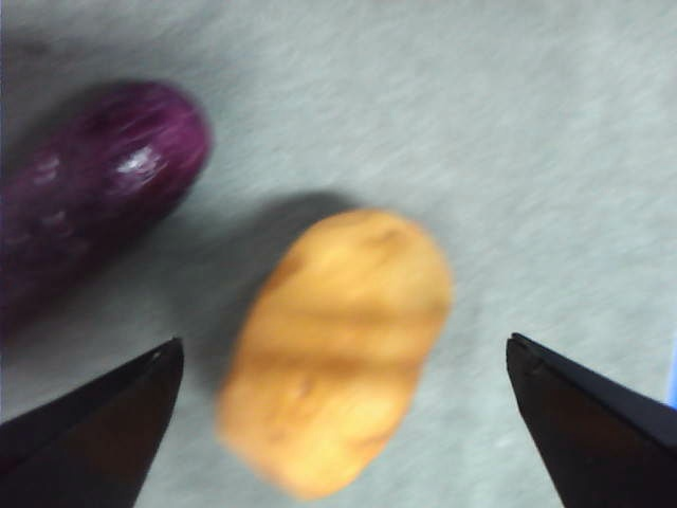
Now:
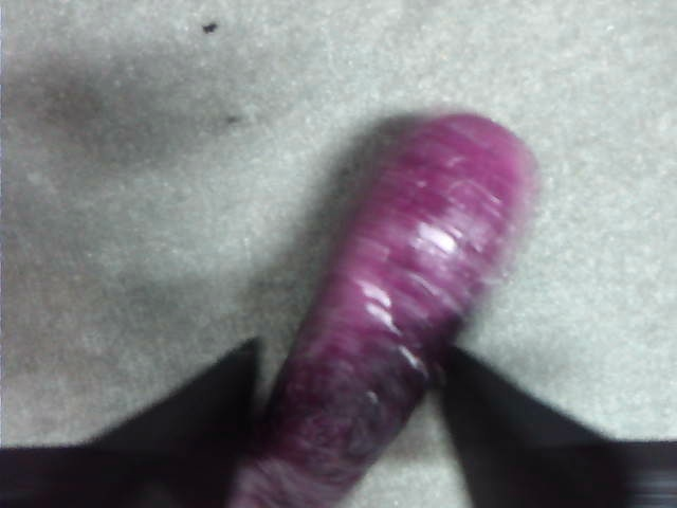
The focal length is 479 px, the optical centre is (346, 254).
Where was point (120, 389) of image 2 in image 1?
out of view
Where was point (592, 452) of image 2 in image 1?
on the gripper
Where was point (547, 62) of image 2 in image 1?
[281, 78]
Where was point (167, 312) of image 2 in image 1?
out of view
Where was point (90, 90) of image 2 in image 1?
out of view
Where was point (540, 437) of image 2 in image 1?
on the gripper
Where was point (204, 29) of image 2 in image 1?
out of view
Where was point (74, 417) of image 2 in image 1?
out of view
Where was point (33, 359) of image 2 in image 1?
out of view
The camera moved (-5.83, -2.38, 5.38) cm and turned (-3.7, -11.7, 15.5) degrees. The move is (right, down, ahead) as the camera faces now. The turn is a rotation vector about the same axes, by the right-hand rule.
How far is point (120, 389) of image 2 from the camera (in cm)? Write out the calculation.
In image 1: out of view, so can't triangulate
Depth by eye: about 16.3 cm
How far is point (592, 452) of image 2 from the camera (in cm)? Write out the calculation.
In image 1: it moves with the camera, so can't triangulate
Depth by eye: about 6.4 cm
